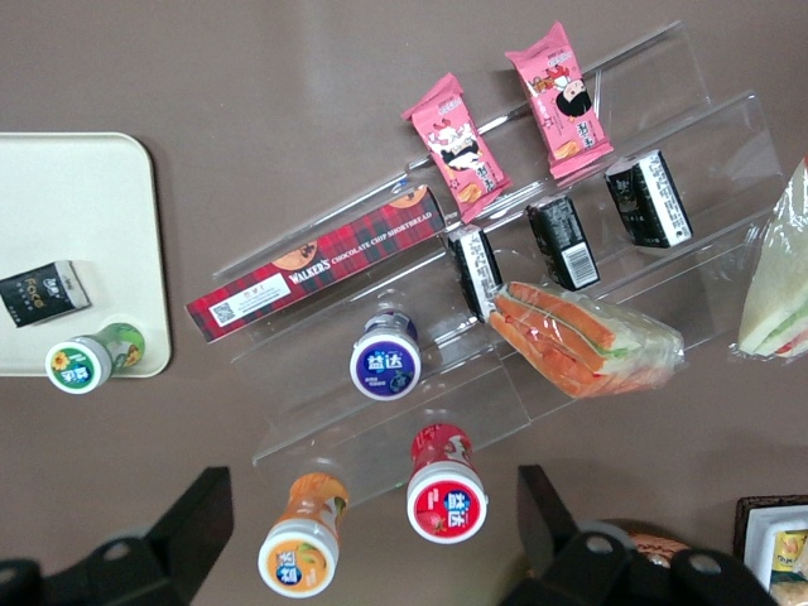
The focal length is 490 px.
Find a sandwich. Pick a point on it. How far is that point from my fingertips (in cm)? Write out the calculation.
Where the fingertips would meet: pixel (379, 471), depth ≈ 15.5 cm
Sandwich: pixel (596, 347), depth ≈ 27.9 cm
Forward = object depth - fingertip depth = 27.9 - 15.5 = 12.4 cm
Right of the fingertips ≈ 11.7 cm
Down from the fingertips ≈ -2.8 cm
Straight-line distance = sqrt(forward^2 + right^2 + down^2) = sqrt(12.4^2 + 11.7^2 + (-2.8)^2) = 17.3 cm
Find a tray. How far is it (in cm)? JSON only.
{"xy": [77, 190], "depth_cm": 51.4}
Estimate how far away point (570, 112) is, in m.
0.429
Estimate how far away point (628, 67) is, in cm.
48.2
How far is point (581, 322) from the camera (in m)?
0.294
